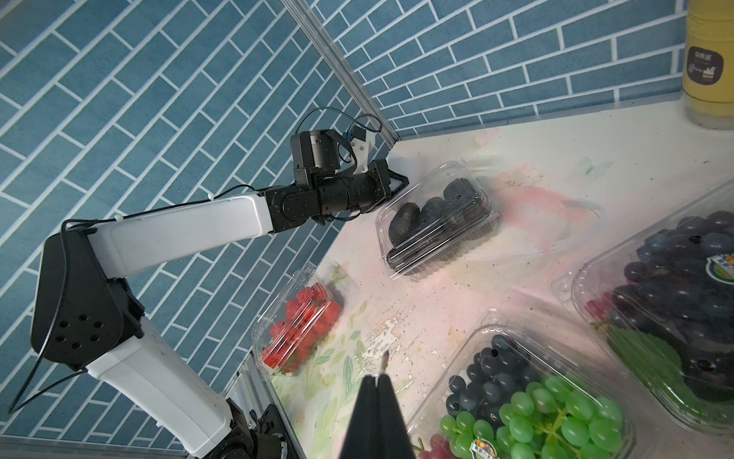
Compute the depth of the small sticker at (383, 360) in camera coordinates. [mm] Tell me briefly.
Answer:
440 mm, roughly.
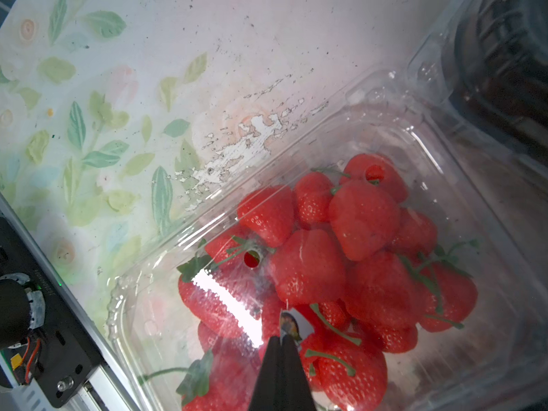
Compute the depth of the surface at (239, 310) in camera coordinates. [mm] Tell me briefly.
Answer:
141 mm, roughly.
